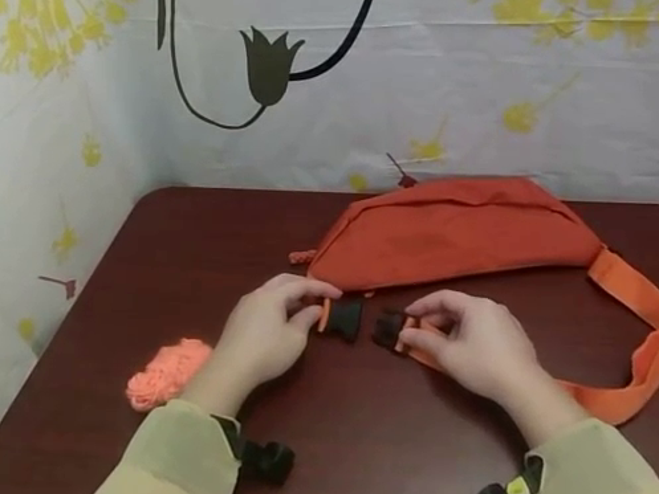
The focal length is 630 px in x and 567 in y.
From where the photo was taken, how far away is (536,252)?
0.69 meters

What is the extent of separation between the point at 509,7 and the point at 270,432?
496 mm

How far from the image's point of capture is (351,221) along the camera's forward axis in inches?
28.47

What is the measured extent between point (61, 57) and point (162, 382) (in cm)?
38.3

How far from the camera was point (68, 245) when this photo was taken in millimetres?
707

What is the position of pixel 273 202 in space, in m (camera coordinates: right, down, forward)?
(-0.073, -0.066, 0.837)

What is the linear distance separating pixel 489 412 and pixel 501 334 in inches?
3.41

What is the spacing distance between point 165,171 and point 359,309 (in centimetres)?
35.9

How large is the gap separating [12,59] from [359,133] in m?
0.37

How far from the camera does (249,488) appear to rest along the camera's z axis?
0.58 m

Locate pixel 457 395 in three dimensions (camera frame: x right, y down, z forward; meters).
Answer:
(0.119, 0.150, 0.615)

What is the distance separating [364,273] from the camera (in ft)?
2.25

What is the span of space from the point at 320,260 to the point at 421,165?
19.1 cm

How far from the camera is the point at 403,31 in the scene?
622 millimetres

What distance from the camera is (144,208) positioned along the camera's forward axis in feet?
2.72

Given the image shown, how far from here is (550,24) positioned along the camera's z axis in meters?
0.59

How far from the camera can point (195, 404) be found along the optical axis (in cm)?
54.8

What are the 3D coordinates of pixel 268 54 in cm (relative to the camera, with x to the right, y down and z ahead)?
(-6.8, -23.2, 66.8)
